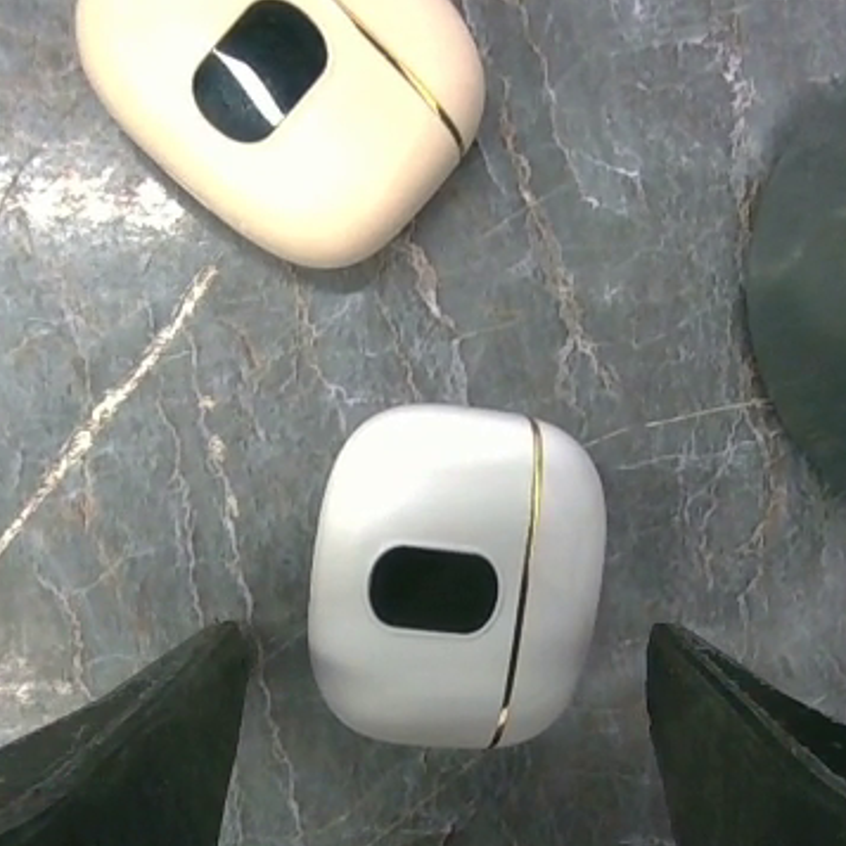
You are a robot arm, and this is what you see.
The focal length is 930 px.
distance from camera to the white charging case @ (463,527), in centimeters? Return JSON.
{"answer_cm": 13.5}

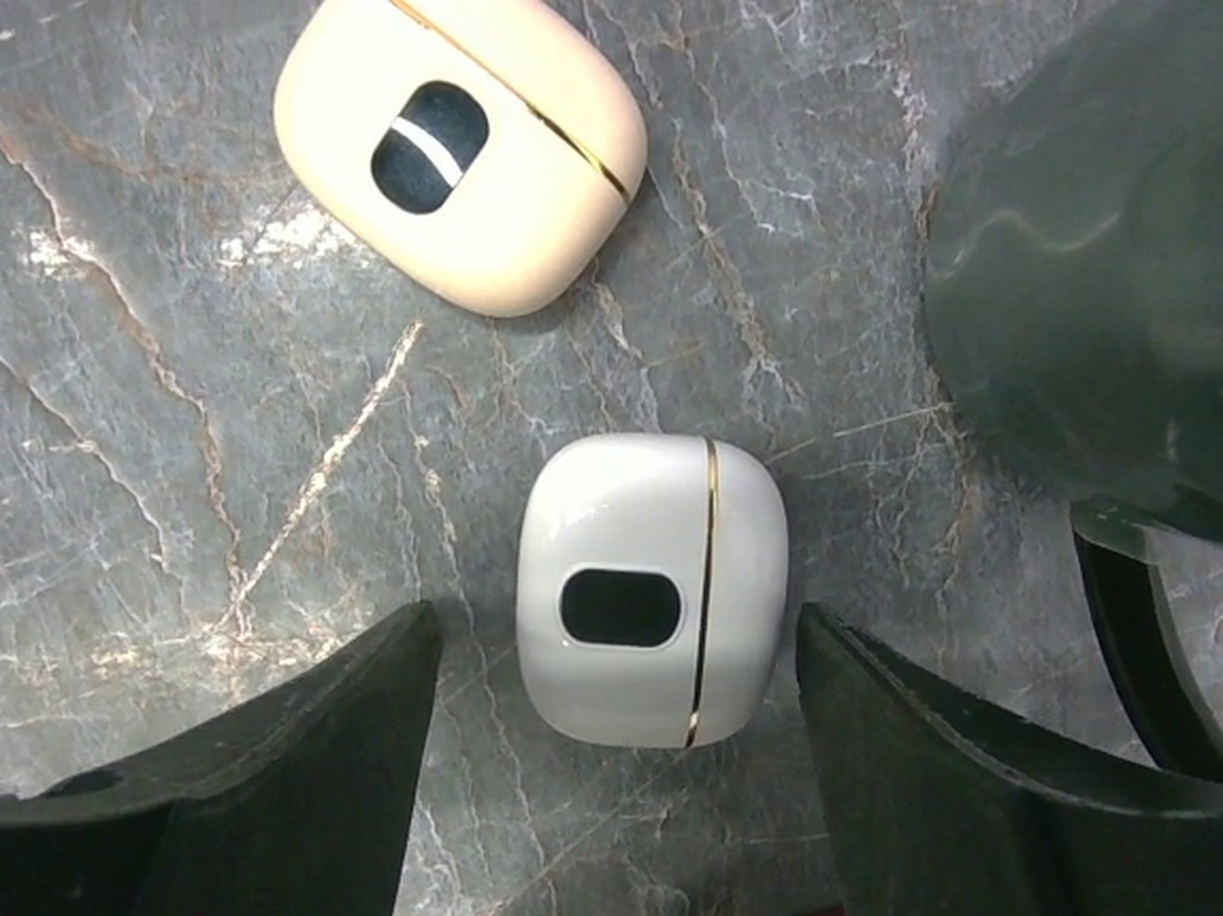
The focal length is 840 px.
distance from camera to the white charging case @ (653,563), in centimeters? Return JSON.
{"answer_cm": 13.1}

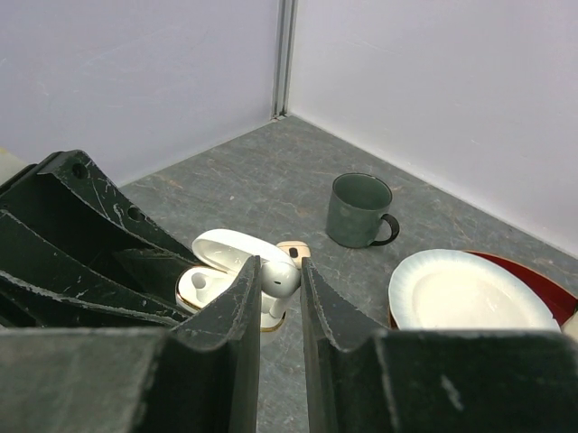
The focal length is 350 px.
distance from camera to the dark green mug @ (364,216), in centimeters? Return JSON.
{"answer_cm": 50.5}

